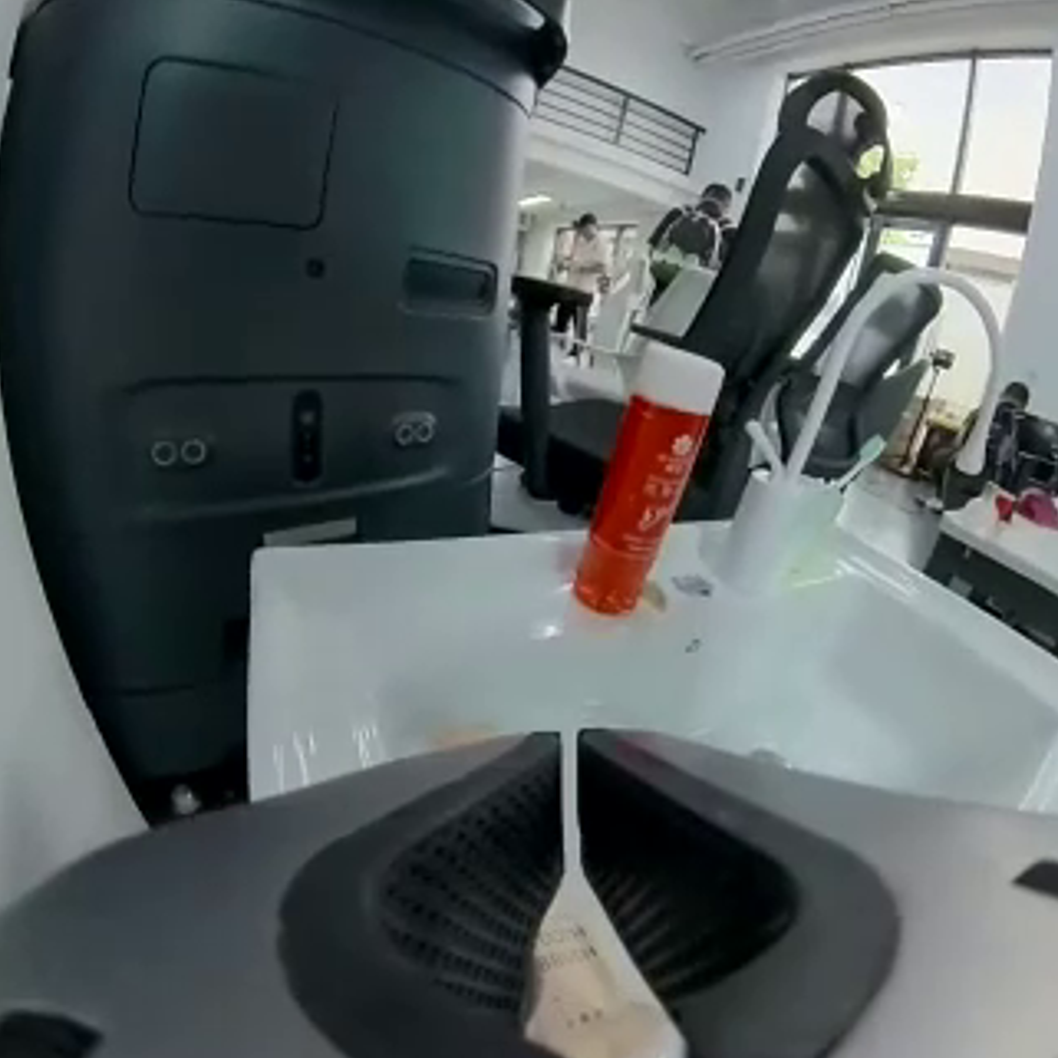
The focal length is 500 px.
Is the red bottle more than 10 cm wide, edge to edge?
Options: No | Yes
No

Find the depth of the dark cabinet.
Options: 36.8 cm | 113.0 cm | 53.4 cm | 77.7 cm
36.8 cm

